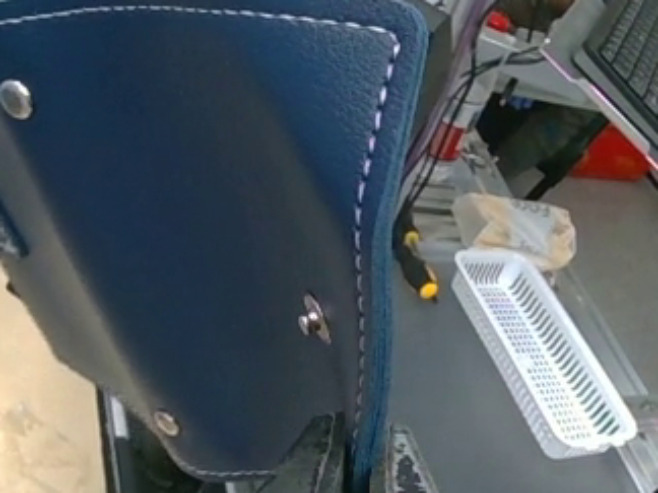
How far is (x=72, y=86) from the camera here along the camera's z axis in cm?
15.1

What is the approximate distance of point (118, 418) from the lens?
0.740 m

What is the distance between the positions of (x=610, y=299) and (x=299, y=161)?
2.482m

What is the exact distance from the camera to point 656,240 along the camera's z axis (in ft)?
9.221

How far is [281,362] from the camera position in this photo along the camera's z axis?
6.13 inches

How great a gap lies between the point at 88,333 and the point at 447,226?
92.3cm

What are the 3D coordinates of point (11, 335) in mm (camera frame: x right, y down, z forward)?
(-273, 78, 779)

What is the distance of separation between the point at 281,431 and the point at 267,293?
0.030 m

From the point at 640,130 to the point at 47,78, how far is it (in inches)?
23.82

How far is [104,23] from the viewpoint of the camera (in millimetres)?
143

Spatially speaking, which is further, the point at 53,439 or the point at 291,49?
the point at 53,439

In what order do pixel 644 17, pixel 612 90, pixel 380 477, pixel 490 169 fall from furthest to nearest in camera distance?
1. pixel 490 169
2. pixel 644 17
3. pixel 612 90
4. pixel 380 477

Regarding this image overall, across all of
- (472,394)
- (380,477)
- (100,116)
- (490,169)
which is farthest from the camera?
(490,169)

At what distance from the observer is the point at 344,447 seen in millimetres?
125

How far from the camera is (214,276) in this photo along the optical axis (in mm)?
156

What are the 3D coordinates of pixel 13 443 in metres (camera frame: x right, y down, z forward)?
(-0.247, 0.156, 0.702)

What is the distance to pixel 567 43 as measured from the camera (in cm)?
70.5

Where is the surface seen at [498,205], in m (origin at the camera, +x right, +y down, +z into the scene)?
(0.207, -0.049, 1.049)

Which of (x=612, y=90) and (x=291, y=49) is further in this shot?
(x=612, y=90)

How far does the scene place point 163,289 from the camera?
164 millimetres

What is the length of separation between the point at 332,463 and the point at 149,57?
70 mm

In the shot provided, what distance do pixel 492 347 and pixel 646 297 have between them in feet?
5.822
